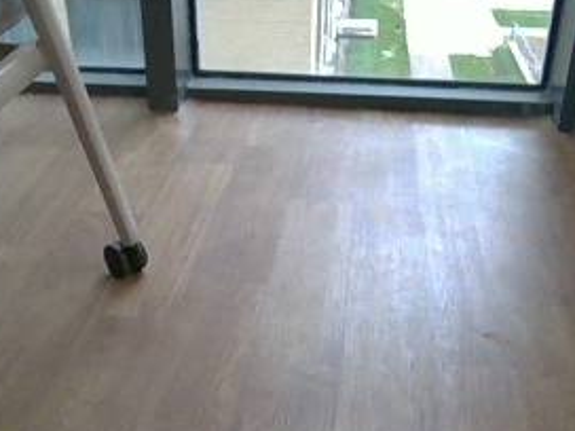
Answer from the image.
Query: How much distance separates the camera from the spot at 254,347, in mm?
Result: Depth: 1003 mm.
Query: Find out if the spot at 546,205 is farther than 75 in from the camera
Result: nope
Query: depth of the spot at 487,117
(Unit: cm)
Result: 185.6 cm, roughly.
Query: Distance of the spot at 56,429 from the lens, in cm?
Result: Roughly 85.3 cm from the viewpoint.
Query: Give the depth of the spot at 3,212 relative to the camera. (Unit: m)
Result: Estimated at 1.374 m.
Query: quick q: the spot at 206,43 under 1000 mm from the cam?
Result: nope
